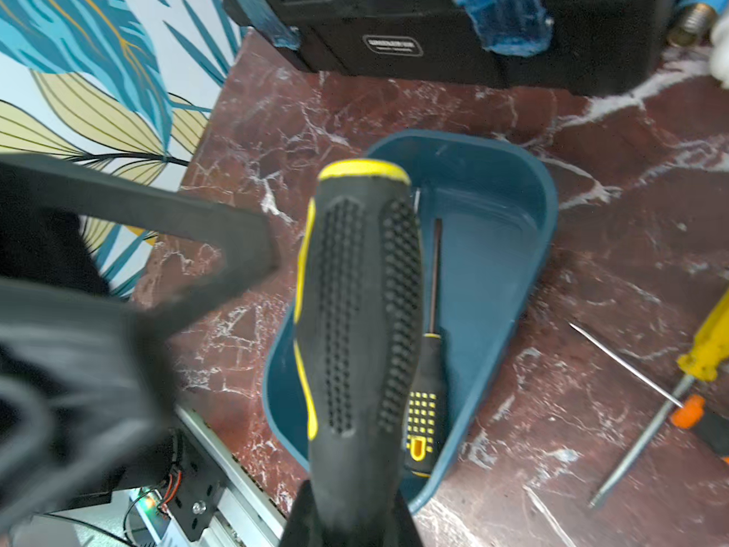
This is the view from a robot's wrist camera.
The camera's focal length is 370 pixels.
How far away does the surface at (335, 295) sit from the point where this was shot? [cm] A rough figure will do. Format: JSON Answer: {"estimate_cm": 6}
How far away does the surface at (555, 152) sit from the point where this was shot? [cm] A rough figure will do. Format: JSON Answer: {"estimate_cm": 30}
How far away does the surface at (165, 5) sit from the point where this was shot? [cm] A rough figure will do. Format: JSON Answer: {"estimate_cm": 57}
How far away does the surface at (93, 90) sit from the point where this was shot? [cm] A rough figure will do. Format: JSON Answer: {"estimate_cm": 53}
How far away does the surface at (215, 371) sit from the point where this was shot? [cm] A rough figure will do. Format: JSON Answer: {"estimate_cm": 44}
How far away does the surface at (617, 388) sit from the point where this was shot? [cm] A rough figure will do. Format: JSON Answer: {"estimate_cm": 23}
